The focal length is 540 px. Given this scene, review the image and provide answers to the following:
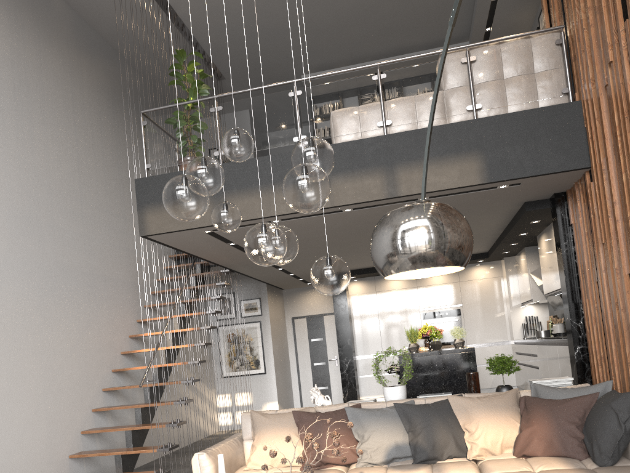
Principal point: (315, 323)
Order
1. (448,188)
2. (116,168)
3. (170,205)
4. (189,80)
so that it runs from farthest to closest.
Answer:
(116,168) > (189,80) > (448,188) > (170,205)

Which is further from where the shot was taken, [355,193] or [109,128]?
[109,128]

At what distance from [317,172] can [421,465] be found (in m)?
2.33

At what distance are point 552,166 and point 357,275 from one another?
194 inches

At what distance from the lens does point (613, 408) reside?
11.5ft

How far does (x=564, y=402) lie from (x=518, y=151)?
232 cm

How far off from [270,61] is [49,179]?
4.26 metres

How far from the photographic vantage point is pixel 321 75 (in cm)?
527

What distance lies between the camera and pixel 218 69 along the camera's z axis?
8663 mm

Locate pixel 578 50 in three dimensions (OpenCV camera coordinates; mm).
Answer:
(2283, -2366, 4664)

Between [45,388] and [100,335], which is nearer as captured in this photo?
[45,388]

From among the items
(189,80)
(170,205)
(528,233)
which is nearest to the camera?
(170,205)

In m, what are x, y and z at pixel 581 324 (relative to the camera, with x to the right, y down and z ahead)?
(2.68, 0.01, 5.41)

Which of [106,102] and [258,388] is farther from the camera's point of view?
[258,388]

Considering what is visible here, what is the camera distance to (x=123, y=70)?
803 cm

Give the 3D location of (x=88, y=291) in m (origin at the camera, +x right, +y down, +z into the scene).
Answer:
(-2.75, -0.40, 6.54)

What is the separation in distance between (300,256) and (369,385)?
3.21m

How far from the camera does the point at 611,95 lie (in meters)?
4.05

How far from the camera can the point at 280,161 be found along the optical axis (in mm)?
5254

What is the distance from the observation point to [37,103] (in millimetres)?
6006

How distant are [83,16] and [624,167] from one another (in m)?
6.77

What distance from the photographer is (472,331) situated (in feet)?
30.9

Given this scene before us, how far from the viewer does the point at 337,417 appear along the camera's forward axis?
4369mm
